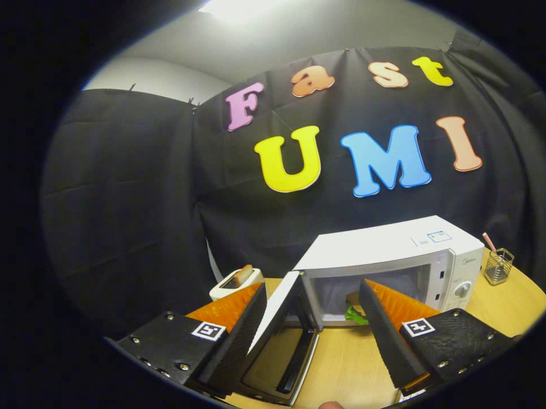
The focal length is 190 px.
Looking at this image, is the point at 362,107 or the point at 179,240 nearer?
the point at 362,107

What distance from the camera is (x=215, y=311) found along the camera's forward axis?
0.315ft

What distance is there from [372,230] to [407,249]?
198 millimetres

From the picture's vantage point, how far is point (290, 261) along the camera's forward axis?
86.4 centimetres

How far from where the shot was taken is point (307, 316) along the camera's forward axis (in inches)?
13.22

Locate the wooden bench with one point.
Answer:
(342, 363)

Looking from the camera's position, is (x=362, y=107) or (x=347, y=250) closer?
(x=347, y=250)

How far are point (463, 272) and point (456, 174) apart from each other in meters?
0.579

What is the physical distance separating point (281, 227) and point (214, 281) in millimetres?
600

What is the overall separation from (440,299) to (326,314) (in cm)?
27.8

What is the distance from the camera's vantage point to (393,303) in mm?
84

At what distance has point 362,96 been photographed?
24.98 inches

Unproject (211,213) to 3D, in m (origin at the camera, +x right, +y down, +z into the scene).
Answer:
(-0.358, 0.054, 1.044)

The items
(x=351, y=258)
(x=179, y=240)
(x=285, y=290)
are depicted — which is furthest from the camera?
(x=179, y=240)

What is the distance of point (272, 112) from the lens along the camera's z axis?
2.825 ft

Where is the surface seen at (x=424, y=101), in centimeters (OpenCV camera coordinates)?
(62.4, -55.2, 49.5)

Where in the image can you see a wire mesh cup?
[498, 266]

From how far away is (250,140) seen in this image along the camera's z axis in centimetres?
92.5

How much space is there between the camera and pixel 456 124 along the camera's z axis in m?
0.421

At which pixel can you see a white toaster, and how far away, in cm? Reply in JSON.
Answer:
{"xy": [235, 283], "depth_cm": 52.7}
